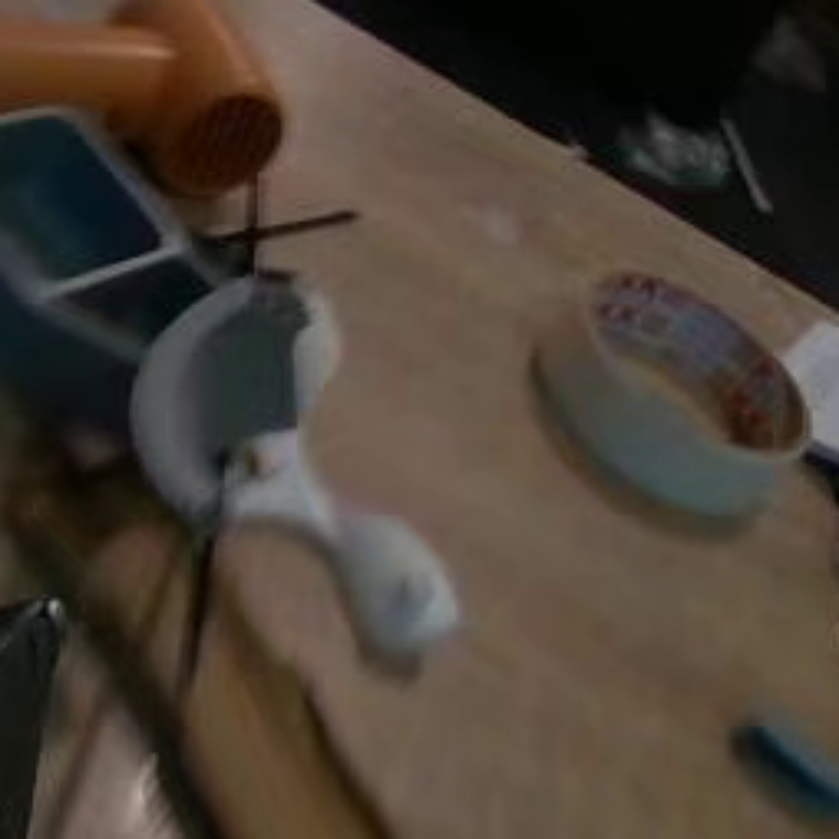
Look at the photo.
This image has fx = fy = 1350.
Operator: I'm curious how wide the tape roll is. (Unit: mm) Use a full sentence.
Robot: The estimated width of the tape roll is 89 millimetres.
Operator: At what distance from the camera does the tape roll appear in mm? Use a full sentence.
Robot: The image puts the tape roll at a depth of 428 millimetres.
